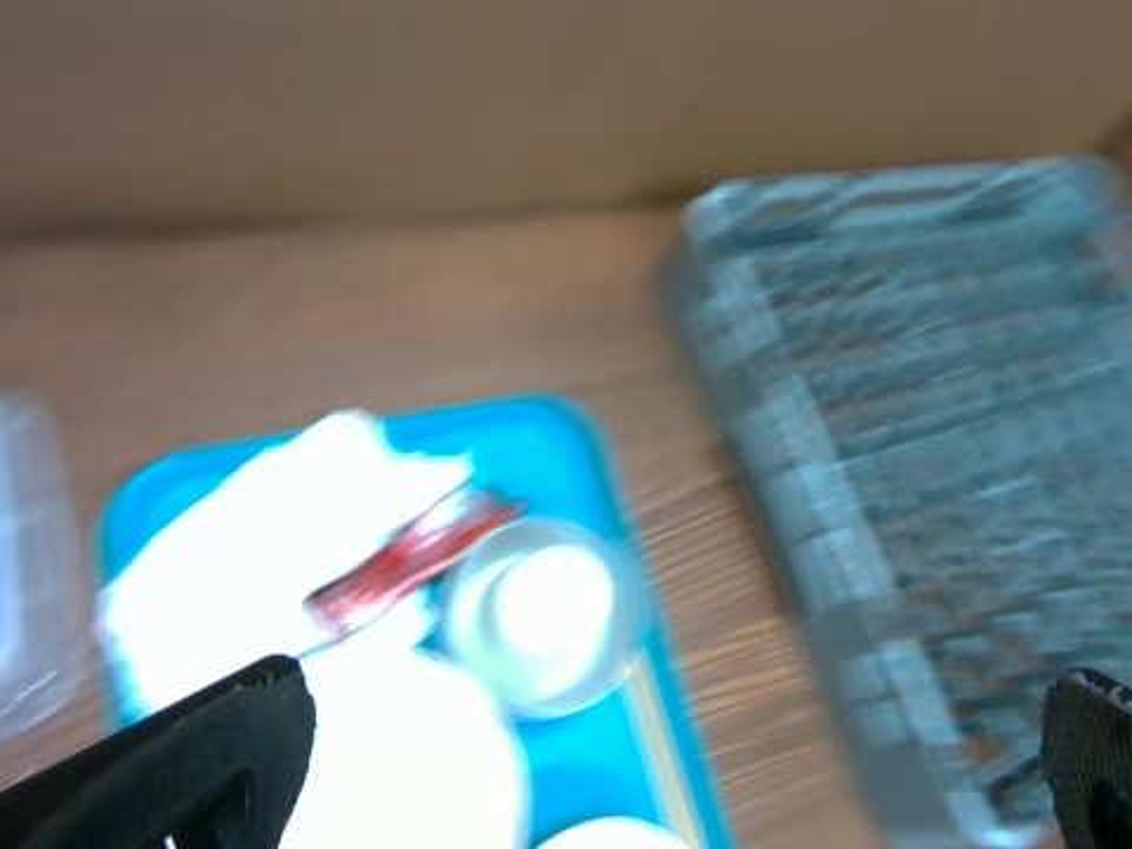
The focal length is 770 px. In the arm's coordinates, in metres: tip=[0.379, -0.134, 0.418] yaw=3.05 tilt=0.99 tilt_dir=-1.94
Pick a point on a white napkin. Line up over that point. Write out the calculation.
White napkin: pixel (420, 769)
Where the gripper would land: (398, 790)
Gap right in the image ≈ 0.011 m
Gap up in the image ≈ 0.011 m
Image right, in the arm's axes = (cos(yaw), sin(yaw)) = (cos(3.05), sin(3.05)) = (-0.996, 0.091)
Image up, in the arm's axes = (-sin(yaw), cos(yaw)) = (-0.091, -0.996)
Move = gap right × image right + gap up × image up = 0.011 × (-0.996, 0.091) + 0.011 × (-0.091, -0.996) = (-0.012, -0.010) m
Target = tip + move = (0.379, -0.134) + (-0.012, -0.010) = (0.367, -0.144) m
Length of the move = √((-0.012)² + (-0.010)²) = 0.016 m
Lined up already (within 0.02 m)? 0.016 < 0.02, so yes
